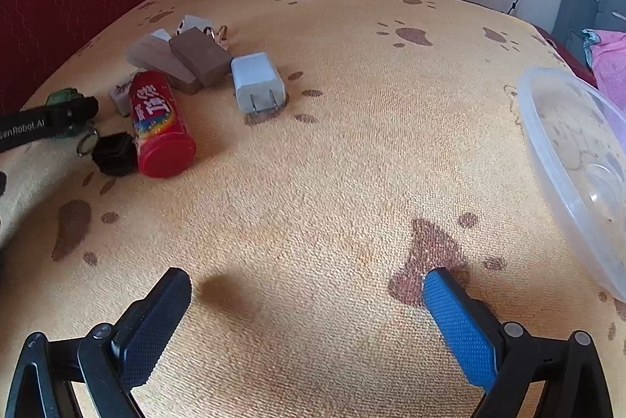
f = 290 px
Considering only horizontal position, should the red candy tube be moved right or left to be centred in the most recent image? Right.
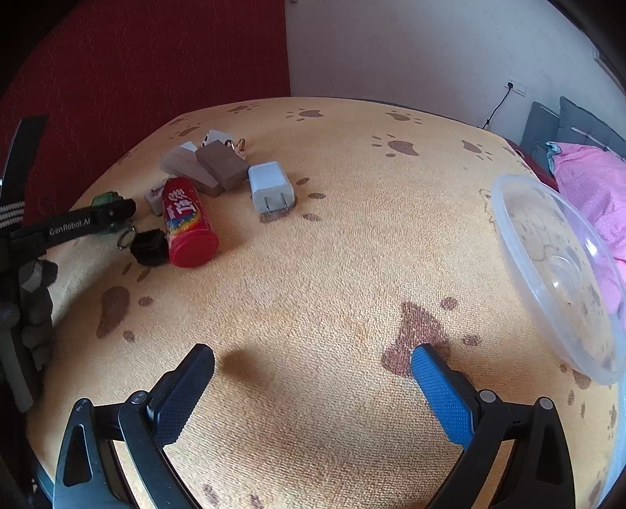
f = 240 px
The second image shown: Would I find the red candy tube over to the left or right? Left.
